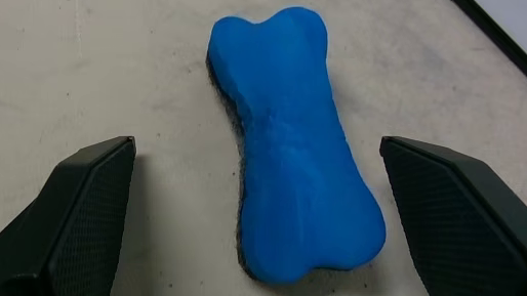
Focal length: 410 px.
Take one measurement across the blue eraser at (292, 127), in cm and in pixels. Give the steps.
Physical span ~ 7.0 cm
Opposite edges: (274, 15), (316, 267)
Apparent span = sqrt((316 - 274)**2 + (267 - 15)**2) = 255 px
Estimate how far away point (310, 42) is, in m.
0.11
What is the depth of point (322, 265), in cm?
9.2
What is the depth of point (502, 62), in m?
0.15
